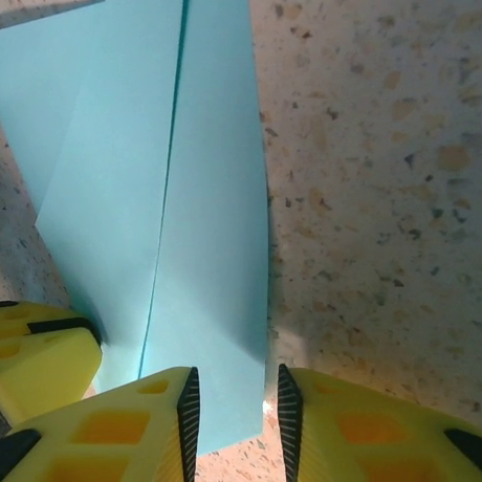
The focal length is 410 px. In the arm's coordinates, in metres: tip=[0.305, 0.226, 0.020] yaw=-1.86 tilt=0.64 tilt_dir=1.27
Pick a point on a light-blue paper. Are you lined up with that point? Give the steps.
Light-blue paper: at (123, 94)
Where the gripper would land, going straight down: (270, 354)
Offset right in the image ≈ -0.041 m
Offset up in the image ≈ 0.060 m
Image right, in the arm's axes = (cos(yaw), sin(yaw)) = (cos(-1.86), sin(-1.86)) = (-0.285, -0.958)
Image up, in the arm's axes = (-sin(yaw), cos(yaw)) = (0.958, -0.285)
Move = offset right × image right + offset up × image up = -0.041 × (-0.285, -0.958) + 0.060 × (0.958, -0.285) = (0.069, 0.022) m
New position = tip + move = (0.305, 0.226) + (0.069, 0.022) = (0.374, 0.248) m
Length of the move = √(0.069² + 0.022²) = 0.072 m
Lined up (within 0.02 m)? 0.072 ≥ 0.02, so no
